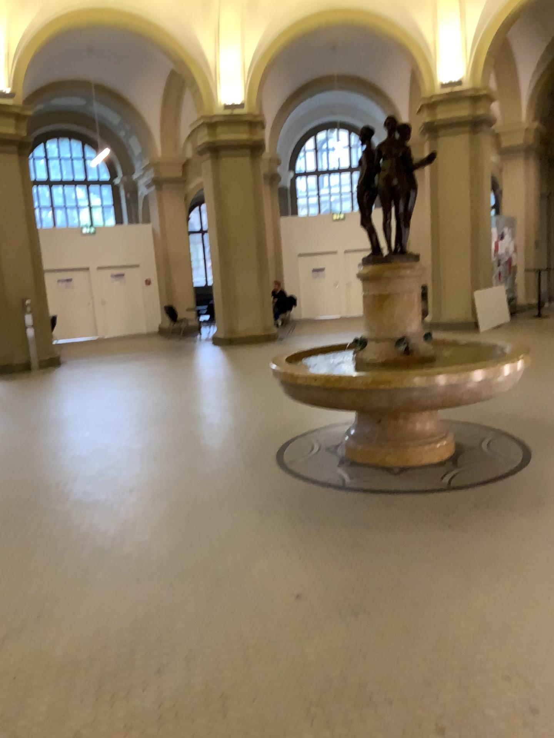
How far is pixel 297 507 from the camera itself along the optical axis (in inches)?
154

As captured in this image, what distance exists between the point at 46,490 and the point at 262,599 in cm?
233

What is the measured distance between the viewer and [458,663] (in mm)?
2295

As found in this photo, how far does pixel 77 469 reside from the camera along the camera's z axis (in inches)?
192

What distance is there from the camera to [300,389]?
4305 mm

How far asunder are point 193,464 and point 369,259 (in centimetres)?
213

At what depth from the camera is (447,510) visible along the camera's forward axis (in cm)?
371

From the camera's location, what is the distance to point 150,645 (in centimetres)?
253

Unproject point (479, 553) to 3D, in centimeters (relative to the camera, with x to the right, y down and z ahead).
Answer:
(103, 95, 312)

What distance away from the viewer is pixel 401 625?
255 centimetres

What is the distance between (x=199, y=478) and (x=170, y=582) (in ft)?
5.14

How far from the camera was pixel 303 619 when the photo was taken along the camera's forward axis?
2643 millimetres

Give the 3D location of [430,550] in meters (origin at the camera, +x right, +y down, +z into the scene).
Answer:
(0.79, 0.96, 3.19)

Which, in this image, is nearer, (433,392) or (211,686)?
(211,686)

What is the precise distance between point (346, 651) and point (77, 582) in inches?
57.7

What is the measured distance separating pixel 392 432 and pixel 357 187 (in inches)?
75.2

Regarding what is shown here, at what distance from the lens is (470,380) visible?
3934 mm

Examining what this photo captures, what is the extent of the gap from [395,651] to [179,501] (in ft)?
6.87

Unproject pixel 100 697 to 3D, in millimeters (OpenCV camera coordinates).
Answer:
(-648, 1211, 2234)
